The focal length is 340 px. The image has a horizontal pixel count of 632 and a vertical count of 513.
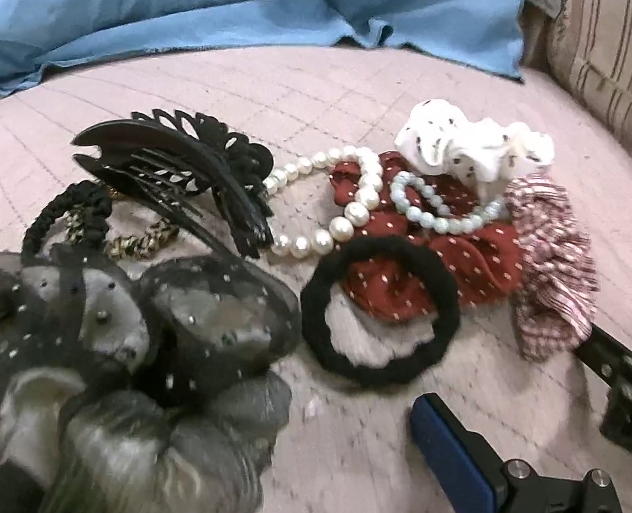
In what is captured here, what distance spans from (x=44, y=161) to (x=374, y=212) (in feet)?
0.71

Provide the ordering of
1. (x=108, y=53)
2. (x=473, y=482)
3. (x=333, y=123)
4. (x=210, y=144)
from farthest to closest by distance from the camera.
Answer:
1. (x=108, y=53)
2. (x=333, y=123)
3. (x=210, y=144)
4. (x=473, y=482)

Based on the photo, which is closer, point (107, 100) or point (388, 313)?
point (388, 313)

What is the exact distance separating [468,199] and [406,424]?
0.11 m

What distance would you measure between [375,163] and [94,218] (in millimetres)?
125

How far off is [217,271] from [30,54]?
0.48 m

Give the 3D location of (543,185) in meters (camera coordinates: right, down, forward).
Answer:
(0.098, -0.033, 0.120)

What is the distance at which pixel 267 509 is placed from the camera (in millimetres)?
81

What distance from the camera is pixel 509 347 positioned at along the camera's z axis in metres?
0.13

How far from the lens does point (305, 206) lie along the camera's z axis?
0.530 feet

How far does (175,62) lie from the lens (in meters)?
0.28

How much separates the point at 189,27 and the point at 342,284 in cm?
36.1

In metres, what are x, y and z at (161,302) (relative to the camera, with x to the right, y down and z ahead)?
(-0.036, 0.010, 0.073)

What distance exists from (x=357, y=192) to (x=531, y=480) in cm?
12.0

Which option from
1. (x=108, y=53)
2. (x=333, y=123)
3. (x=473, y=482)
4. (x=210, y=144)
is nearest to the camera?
(x=473, y=482)

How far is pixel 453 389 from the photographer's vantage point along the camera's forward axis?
11.3cm

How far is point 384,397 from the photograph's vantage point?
0.11 meters

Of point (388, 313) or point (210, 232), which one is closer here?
point (388, 313)

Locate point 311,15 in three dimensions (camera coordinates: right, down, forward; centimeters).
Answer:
(0.6, -30.0, 34.4)

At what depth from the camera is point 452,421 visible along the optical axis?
0.09 meters

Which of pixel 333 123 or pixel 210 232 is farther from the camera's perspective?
pixel 333 123

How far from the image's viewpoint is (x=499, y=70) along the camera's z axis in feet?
1.17

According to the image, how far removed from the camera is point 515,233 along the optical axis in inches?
4.68
